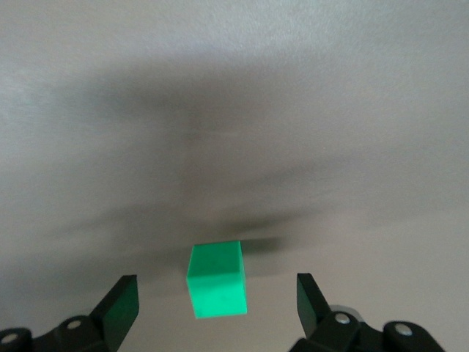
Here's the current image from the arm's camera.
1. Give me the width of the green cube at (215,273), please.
Approx. 3.6 cm
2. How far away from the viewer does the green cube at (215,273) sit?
Approx. 17.8 cm
